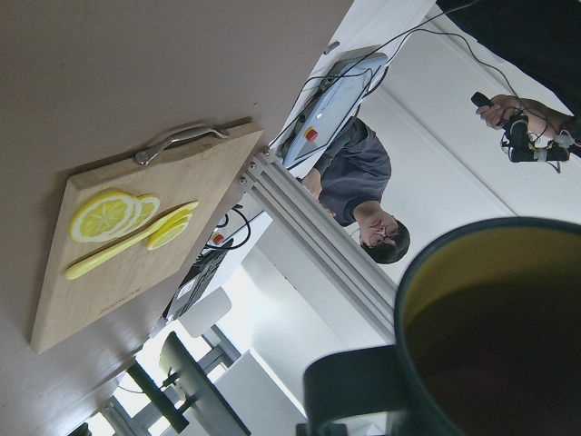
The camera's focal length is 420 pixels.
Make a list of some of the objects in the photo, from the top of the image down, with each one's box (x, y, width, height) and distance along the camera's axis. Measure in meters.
1. wooden cutting board: [31, 123, 230, 230]; 0.466 m
2. red emergency stop button: [304, 127, 15, 15]; 0.951 m
3. yellow lemon slice: [69, 192, 65, 51]; 0.365 m
4. yellow spoon: [65, 201, 134, 79]; 0.414 m
5. yellow lemon slice: [147, 218, 42, 33]; 0.505 m
6. black computer monitor: [160, 332, 91, 104]; 1.126 m

